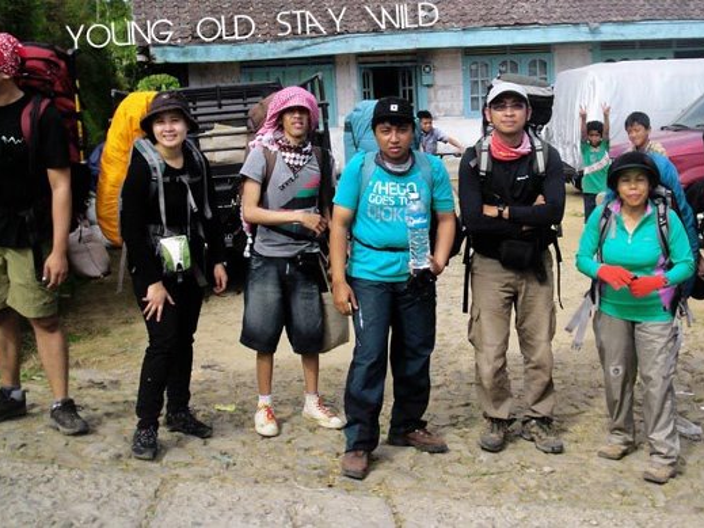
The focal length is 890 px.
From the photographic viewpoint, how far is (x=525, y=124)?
421cm

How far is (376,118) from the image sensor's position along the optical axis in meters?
3.96

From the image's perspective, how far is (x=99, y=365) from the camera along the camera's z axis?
6.86 meters

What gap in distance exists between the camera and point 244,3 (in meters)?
17.8

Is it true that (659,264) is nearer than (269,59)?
Yes

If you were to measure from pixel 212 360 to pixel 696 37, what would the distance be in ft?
47.3

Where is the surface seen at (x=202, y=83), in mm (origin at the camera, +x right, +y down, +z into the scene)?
(-2969, -3597, 18007)

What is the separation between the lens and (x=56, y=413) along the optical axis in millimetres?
4398

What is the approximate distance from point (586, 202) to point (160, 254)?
20.4ft

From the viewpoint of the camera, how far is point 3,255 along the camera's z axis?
4.22 meters

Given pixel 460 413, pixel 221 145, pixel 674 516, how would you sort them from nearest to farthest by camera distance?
pixel 674 516
pixel 460 413
pixel 221 145

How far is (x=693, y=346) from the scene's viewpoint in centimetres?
636

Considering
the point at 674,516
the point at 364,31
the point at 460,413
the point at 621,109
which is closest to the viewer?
the point at 674,516

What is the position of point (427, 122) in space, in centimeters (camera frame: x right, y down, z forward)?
(100, -186, 1178)

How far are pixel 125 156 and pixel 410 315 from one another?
2.28 meters

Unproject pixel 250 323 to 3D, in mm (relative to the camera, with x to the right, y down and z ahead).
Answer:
(-493, 290, 4380)

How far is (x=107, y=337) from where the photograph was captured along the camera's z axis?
25.4 feet

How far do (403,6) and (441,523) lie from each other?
14.9 meters

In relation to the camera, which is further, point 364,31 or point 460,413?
point 364,31

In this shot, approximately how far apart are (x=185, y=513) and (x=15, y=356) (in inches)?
54.7

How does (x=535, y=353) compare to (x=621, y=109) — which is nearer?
(x=535, y=353)

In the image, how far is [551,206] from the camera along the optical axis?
4.10 metres

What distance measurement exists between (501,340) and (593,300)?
1.58 feet
